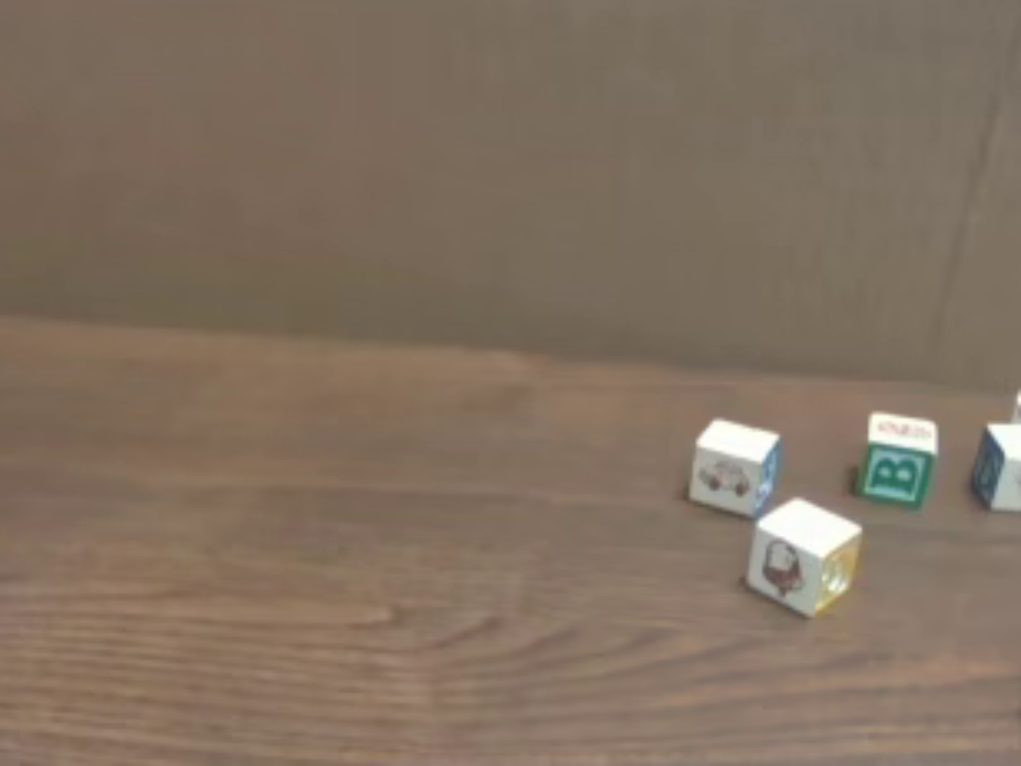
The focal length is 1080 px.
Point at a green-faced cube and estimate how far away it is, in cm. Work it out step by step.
Position in the image: (900, 436)
Opposite edges: (893, 503), (906, 418)
Span in pixels = sqrt((906 - 893)^2 + (503 - 418)^2) = 86 px
Real span: about 3.8 cm
Distance from the camera = focal length * real span / span in pixels = 1080 * 3.8 / 86 = 47.7 cm
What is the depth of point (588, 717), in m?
0.35
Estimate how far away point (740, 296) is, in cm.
59.9
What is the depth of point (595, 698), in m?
0.36
